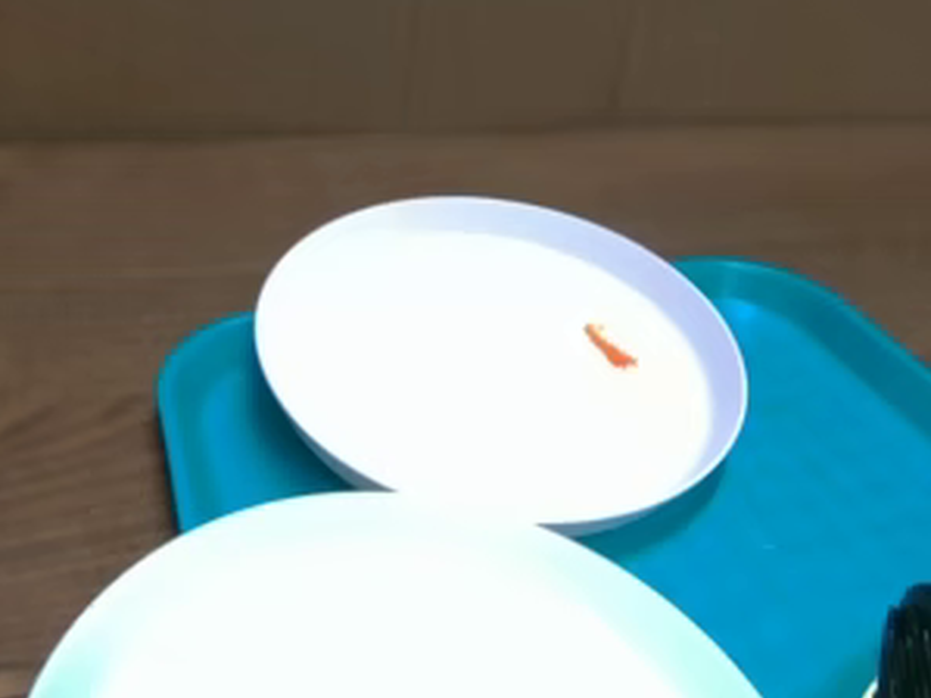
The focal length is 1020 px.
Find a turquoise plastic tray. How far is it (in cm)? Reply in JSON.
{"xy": [876, 490], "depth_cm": 36.7}
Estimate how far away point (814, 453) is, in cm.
38.2
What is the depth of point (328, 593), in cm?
28.8
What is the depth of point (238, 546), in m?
0.285
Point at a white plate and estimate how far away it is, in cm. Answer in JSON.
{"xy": [344, 668], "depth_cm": 27.5}
